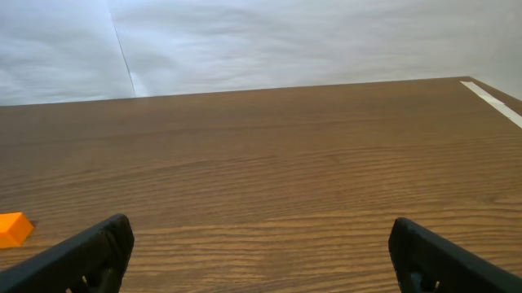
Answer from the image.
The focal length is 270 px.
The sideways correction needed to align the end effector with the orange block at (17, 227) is 27cm left.
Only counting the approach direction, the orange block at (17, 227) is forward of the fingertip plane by 13cm.
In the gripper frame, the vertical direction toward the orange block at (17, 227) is down.
